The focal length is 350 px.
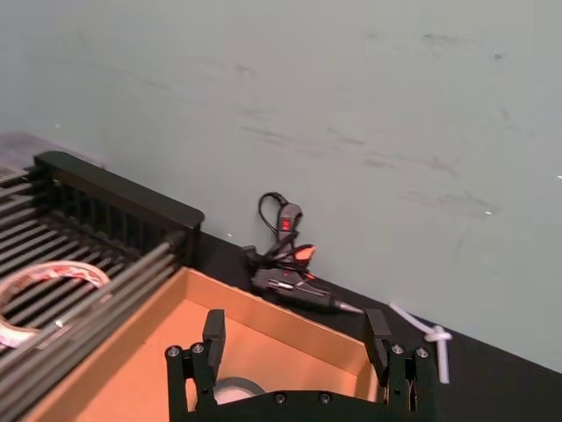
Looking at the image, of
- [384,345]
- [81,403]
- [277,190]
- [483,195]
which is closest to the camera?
[384,345]

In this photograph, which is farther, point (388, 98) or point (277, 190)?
point (277, 190)

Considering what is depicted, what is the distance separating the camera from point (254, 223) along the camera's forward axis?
435 millimetres

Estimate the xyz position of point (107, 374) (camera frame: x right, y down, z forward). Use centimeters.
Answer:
(-13.6, 12.2, 26.5)

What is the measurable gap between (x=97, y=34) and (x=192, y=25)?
138 mm

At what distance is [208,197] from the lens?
0.44 metres

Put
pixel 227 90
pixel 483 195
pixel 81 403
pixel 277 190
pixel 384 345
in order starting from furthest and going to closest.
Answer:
pixel 277 190 → pixel 227 90 → pixel 483 195 → pixel 81 403 → pixel 384 345

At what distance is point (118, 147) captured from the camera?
0.47 metres

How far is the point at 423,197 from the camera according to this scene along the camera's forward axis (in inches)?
13.55

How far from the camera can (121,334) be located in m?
0.27

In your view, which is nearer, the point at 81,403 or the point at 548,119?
the point at 81,403

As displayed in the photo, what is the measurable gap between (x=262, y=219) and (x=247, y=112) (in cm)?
12.3

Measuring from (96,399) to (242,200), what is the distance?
0.25m

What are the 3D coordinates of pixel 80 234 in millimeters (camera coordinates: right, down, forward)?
(-234, 21, 395)

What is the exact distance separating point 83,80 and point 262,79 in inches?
10.09

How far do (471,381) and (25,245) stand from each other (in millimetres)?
482

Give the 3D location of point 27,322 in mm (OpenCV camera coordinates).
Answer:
(-221, 92, 296)

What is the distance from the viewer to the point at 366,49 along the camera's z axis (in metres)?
0.31

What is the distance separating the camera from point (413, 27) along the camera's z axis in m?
0.29

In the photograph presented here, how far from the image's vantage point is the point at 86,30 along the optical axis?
41.4 centimetres

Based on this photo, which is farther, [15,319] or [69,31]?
[69,31]

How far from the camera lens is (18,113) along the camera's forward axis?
516 mm

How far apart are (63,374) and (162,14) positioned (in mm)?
353
